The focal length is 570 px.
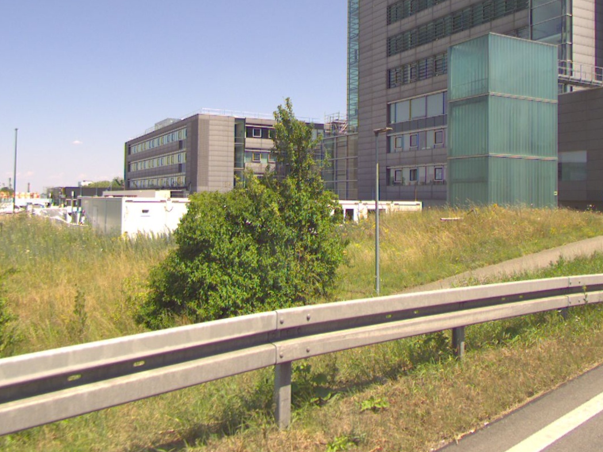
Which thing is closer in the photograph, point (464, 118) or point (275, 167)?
point (275, 167)

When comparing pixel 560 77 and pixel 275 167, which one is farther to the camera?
pixel 560 77

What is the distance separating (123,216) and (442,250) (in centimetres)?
1996

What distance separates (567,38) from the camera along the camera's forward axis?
147ft

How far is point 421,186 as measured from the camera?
59.2 metres

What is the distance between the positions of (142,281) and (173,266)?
4406mm

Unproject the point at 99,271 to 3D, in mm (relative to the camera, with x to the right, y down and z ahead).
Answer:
(-7226, 1566, 20228)

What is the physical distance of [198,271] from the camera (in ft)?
48.5

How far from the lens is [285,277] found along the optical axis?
16208 millimetres

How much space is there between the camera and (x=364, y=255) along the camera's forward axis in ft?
76.3

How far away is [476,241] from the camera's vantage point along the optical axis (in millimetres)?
24374

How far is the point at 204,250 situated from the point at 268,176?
9.94 ft

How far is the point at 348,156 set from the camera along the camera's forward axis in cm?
7128

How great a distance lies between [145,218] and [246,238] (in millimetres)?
21716

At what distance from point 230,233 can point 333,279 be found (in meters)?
5.25

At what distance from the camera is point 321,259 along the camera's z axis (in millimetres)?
17207

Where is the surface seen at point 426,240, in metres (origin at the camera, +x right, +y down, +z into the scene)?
(5.50, 0.61, 25.74)

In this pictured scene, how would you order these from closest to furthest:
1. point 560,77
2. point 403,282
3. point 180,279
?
point 180,279 → point 403,282 → point 560,77

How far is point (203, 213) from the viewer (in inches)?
609

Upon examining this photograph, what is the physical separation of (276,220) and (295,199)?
989 mm

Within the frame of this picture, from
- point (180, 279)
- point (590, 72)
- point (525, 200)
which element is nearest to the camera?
point (180, 279)

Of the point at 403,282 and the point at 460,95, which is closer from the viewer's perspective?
the point at 403,282

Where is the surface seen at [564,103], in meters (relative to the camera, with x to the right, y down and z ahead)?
(19.65, -8.89, 43.42)
